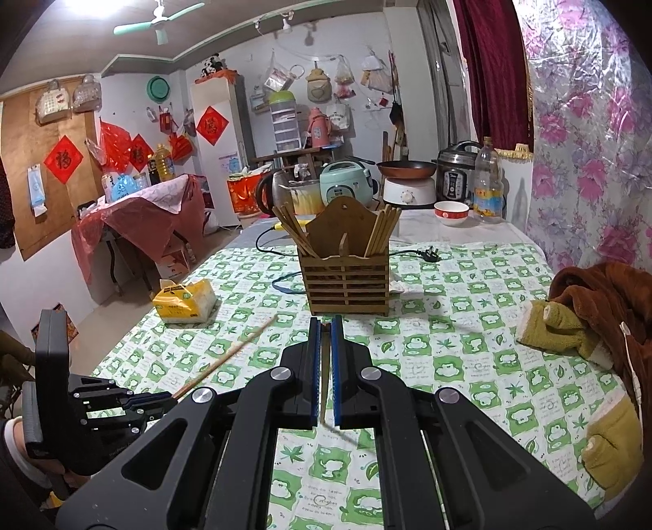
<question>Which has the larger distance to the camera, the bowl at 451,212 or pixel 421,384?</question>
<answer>bowl at 451,212</answer>
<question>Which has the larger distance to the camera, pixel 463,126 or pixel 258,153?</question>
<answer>pixel 258,153</answer>
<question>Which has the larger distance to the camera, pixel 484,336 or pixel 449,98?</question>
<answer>pixel 449,98</answer>
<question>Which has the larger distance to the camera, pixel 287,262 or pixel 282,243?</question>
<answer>pixel 282,243</answer>
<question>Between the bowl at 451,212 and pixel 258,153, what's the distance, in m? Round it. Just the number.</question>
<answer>2.42</answer>
